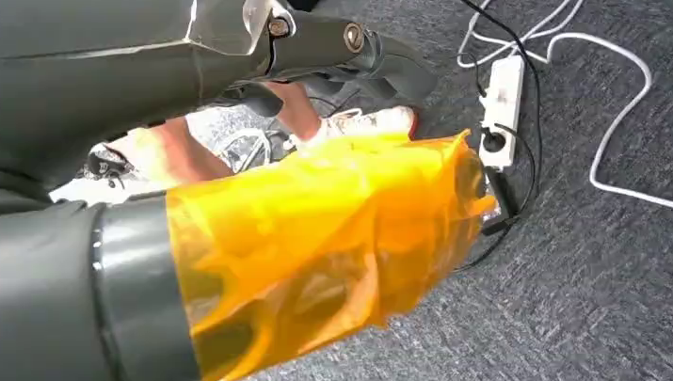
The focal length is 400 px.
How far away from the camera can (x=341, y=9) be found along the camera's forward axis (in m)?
1.192

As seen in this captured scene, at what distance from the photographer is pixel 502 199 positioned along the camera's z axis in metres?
0.622

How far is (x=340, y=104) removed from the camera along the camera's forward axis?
970mm

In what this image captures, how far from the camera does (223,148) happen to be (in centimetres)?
120.3

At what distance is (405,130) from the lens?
0.793 metres

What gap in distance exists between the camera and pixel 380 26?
3.350ft
